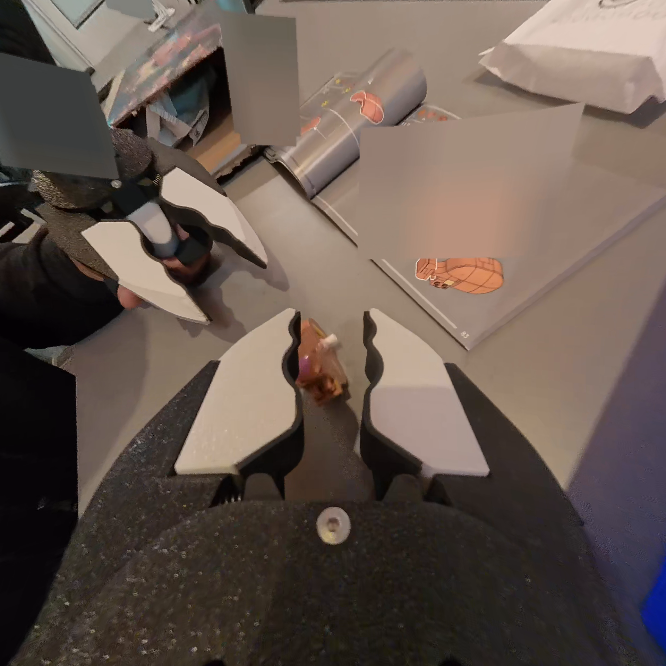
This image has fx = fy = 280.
Q1. The spot at pixel (x=265, y=331): less than 20 centimeters from camera? (yes/no)
A1. Yes.

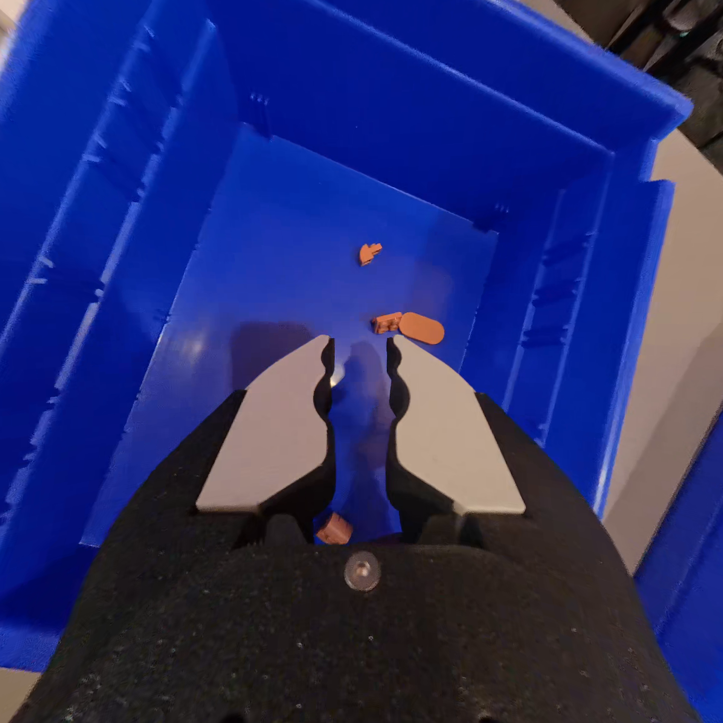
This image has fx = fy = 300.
Q2. The spot at pixel (x=711, y=682): less than 9 centimeters from camera? (yes/no)
A2. No.

